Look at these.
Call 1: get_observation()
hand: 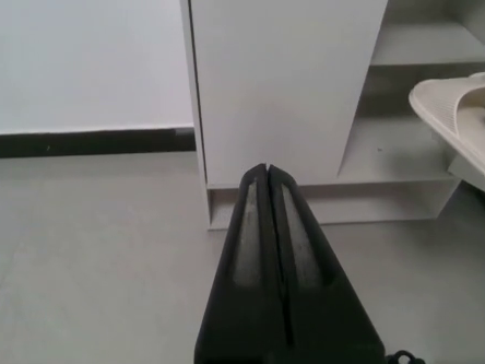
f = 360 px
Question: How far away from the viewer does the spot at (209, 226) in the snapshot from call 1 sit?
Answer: Approx. 0.661 m

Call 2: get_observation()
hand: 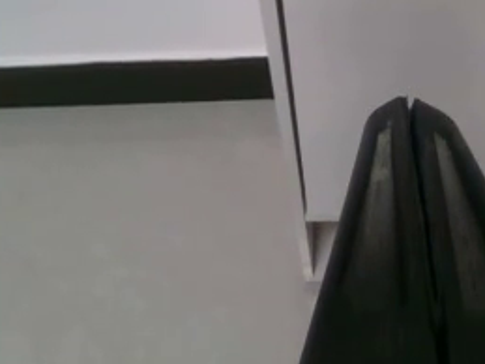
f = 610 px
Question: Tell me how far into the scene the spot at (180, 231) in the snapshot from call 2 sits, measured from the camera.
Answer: Approx. 0.620 m

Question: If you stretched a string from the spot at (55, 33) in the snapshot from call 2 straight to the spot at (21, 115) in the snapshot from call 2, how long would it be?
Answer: Approx. 0.123 m

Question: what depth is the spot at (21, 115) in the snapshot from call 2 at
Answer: Approx. 0.716 m

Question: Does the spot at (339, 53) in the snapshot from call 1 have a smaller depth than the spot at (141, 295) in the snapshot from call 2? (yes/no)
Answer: Yes

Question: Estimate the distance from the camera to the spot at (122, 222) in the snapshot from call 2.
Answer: Approx. 0.635 m

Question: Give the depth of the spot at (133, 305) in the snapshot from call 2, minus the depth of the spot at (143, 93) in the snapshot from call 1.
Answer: -0.107 m

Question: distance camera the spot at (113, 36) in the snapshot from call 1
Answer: Approx. 0.621 m

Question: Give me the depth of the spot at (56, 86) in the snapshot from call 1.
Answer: Approx. 0.674 m

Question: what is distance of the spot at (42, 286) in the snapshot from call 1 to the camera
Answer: Approx. 0.590 m

